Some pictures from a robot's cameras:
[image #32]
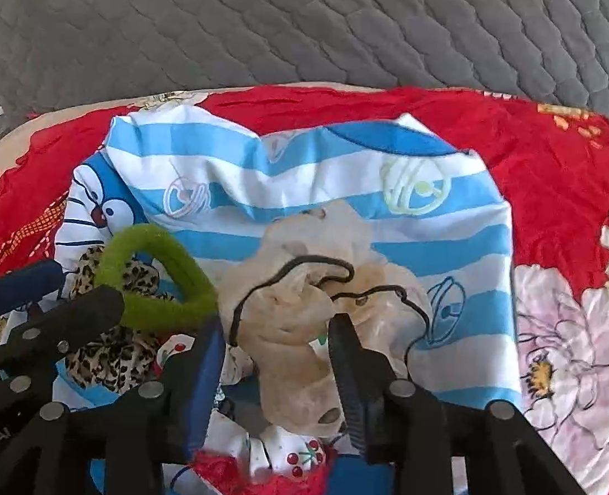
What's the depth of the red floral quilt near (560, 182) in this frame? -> That's 22.6 cm.
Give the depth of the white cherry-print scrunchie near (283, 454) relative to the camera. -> Estimated at 11.8 cm.
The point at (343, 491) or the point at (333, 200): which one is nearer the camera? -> The point at (343, 491) is closer.
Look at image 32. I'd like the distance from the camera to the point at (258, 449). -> I'd estimate 11.8 cm.
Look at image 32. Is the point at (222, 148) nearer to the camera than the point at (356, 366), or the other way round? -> That would be the point at (356, 366).
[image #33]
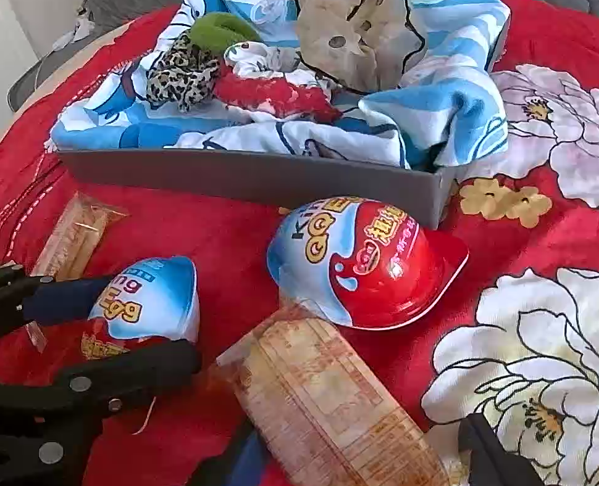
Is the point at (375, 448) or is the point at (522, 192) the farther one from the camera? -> My answer is the point at (522, 192).
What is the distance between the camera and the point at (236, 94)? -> The depth is 20.9 cm.
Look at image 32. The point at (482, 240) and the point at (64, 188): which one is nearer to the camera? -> The closer one is the point at (482, 240).
